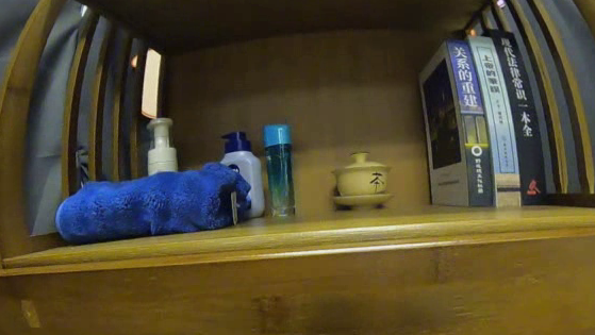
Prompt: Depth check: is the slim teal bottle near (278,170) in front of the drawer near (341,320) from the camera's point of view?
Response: No

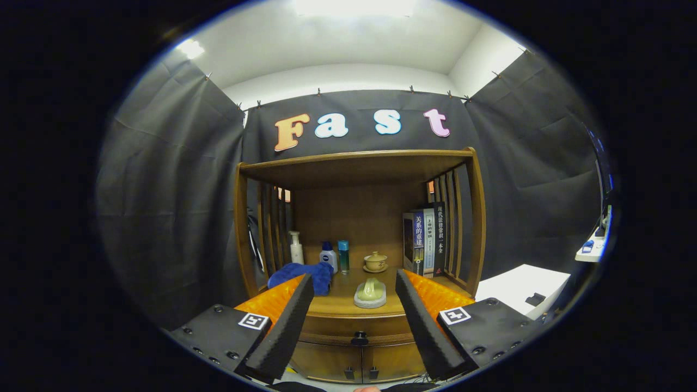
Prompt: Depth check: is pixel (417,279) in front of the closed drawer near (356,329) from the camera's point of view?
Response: Yes

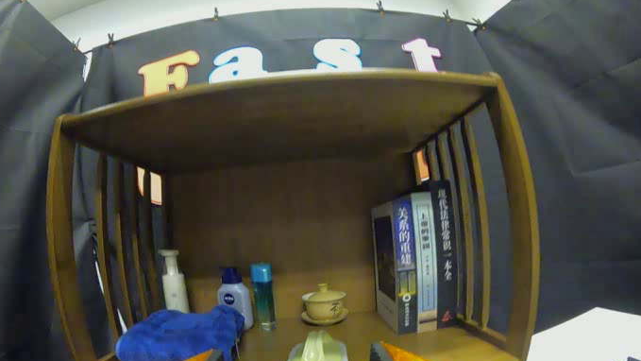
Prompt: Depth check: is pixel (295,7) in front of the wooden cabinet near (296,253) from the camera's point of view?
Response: No

